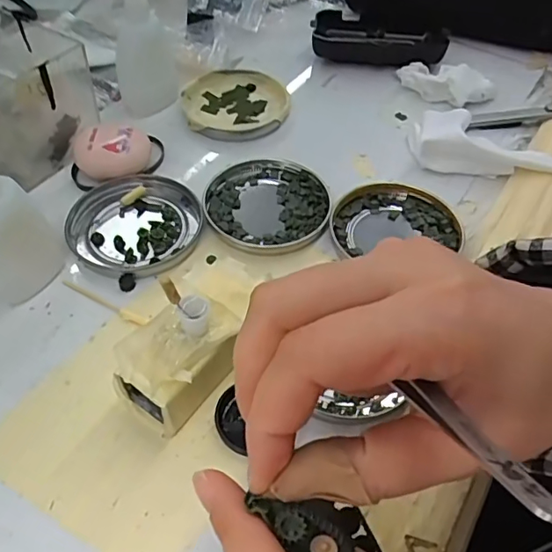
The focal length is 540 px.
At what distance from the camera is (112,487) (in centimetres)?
23.7

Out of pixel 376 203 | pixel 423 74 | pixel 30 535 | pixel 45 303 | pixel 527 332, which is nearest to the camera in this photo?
pixel 527 332

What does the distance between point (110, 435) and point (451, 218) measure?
232 mm

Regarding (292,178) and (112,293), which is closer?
(112,293)

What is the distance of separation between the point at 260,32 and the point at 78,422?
1.206 feet

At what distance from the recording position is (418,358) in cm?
13.7

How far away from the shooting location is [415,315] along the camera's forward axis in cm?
13.7

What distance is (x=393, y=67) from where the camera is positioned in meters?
0.46

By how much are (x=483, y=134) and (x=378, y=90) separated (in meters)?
0.10

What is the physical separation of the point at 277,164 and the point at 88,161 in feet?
0.41

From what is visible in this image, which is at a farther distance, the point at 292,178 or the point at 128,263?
the point at 292,178

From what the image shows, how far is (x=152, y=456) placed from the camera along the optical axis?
0.807 feet

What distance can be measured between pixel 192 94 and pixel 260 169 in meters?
0.10

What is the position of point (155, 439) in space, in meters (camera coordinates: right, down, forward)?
(-0.056, 0.076, 0.250)

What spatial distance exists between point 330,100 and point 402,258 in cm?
31.2

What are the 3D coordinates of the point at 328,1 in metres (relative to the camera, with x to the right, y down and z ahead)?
(0.049, -0.258, 0.508)

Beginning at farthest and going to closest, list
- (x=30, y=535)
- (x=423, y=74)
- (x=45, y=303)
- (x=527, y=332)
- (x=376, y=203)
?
(x=423, y=74), (x=376, y=203), (x=45, y=303), (x=30, y=535), (x=527, y=332)

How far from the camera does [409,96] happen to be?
429 millimetres

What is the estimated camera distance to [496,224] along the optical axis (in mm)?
339

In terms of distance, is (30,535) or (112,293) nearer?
(30,535)

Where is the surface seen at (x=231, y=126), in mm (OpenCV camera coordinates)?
(-33, -110, 398)

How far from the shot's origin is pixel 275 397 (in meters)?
0.14

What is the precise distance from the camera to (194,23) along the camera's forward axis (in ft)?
1.58
